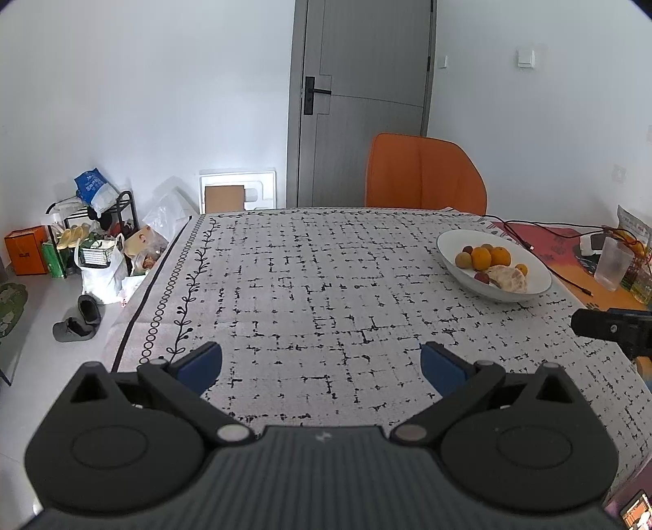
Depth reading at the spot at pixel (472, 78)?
Roughly 1197 mm
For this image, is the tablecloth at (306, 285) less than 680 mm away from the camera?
Yes
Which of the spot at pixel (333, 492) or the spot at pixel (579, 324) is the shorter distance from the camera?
The spot at pixel (333, 492)
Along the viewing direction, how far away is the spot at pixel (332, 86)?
Roughly 1519 mm
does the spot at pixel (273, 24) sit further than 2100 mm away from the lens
No
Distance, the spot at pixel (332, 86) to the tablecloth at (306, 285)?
Roughly 1568 mm
